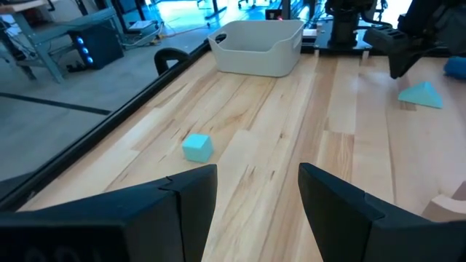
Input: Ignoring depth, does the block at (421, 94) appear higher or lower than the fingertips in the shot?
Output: Higher
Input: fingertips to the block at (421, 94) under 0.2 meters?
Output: No
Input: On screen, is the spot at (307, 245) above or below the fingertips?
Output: Below
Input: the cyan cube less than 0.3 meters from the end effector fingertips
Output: Yes
